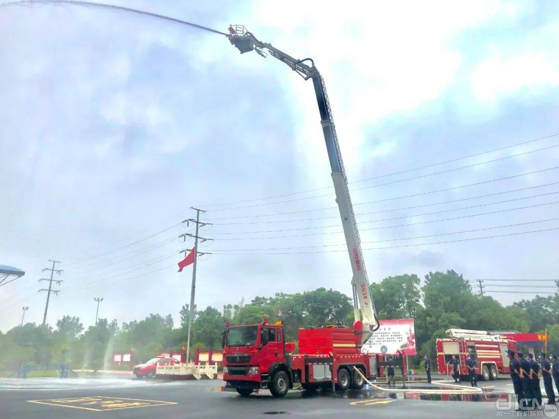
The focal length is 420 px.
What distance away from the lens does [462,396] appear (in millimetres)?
16698

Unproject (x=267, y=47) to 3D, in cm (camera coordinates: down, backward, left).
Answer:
(-840, -2150, 62)

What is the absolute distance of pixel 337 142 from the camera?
22044mm

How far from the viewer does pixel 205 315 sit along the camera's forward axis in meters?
72.1

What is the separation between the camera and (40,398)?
1637cm

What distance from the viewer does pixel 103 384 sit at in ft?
83.6

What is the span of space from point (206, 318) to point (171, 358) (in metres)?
34.9

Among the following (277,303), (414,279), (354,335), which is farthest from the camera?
(277,303)

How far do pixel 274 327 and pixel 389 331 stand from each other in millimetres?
18645

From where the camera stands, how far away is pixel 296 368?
58.7 feet

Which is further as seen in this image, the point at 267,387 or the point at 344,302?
the point at 344,302

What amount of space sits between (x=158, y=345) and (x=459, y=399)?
2283 inches

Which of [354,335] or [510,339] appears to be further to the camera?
[510,339]

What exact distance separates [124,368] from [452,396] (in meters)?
46.1

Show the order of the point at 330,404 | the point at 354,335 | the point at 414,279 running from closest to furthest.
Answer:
the point at 330,404, the point at 354,335, the point at 414,279

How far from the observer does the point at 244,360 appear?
1691 centimetres

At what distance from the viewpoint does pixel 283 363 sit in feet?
57.9

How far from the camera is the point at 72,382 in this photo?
2803 cm

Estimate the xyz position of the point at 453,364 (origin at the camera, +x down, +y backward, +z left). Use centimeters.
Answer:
(934, -2496, -1049)

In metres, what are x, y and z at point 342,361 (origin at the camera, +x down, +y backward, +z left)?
(7.05, -19.28, -2.92)

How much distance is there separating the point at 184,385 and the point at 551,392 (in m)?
19.3

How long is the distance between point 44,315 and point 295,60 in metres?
63.6

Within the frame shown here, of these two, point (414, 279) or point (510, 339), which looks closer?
point (510, 339)
